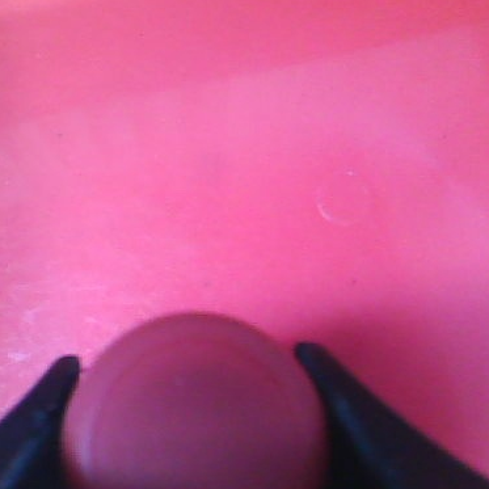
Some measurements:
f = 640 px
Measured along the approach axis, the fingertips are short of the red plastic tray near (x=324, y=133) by four inches.
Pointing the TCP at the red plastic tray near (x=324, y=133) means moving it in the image up.
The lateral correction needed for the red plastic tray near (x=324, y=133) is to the right.
